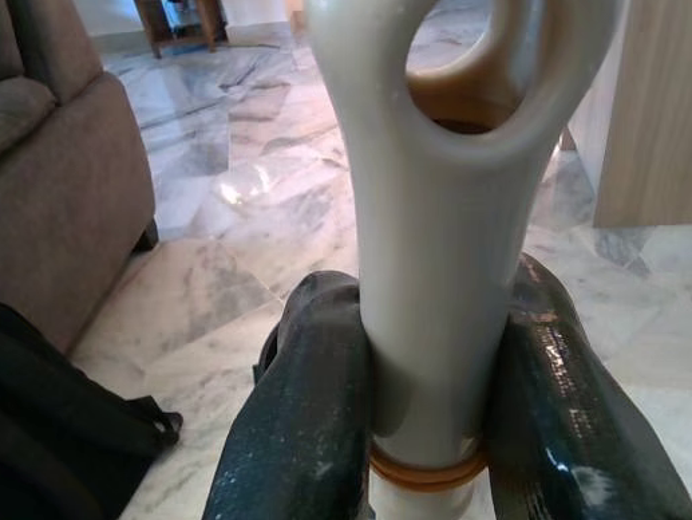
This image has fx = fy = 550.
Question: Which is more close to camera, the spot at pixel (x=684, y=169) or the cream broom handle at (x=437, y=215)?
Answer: The cream broom handle at (x=437, y=215)

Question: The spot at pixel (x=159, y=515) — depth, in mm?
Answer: 937 millimetres

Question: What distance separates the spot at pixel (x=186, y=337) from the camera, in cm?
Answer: 125.2 centimetres

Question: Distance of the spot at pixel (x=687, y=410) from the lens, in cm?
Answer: 90.0 centimetres

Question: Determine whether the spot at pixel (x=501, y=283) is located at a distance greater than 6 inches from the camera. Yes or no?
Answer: No

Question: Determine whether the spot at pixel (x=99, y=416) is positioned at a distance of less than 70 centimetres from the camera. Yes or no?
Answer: No

